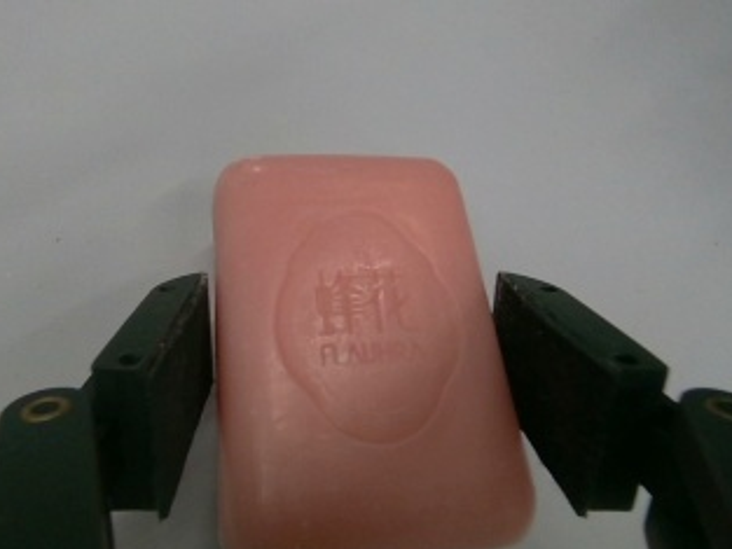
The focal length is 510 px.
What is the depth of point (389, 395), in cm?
7.4
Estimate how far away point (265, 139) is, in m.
0.140
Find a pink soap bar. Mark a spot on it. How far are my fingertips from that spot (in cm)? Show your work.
Where the fingertips would meet: at (340, 314), depth ≈ 11.4 cm
Pink soap bar: at (375, 466), depth ≈ 7.1 cm
Forward = object depth - fingertip depth = 7.1 - 11.4 = -4.3 cm
Right of the fingertips ≈ 0.1 cm
Down from the fingertips ≈ 1.9 cm
Total distance = √(forward² + right² + down²) = √((-4.3)² + 0.1² + 1.9²) = 4.7 cm
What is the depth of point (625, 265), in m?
0.135
